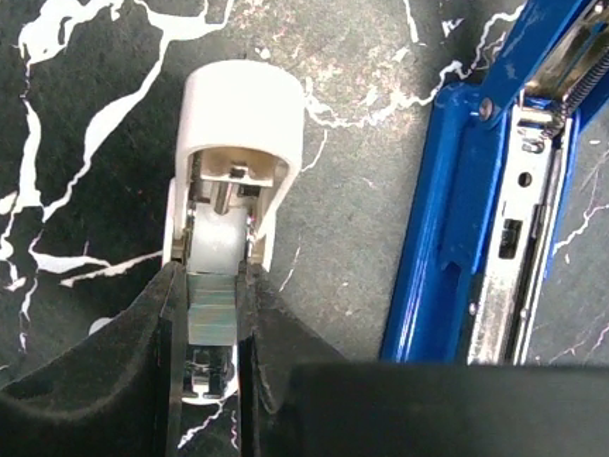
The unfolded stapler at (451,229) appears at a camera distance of 17.0 centimeters.
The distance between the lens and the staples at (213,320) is 15.7 centimeters.
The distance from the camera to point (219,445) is 19.0 centimeters.
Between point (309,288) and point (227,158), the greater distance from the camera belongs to point (309,288).
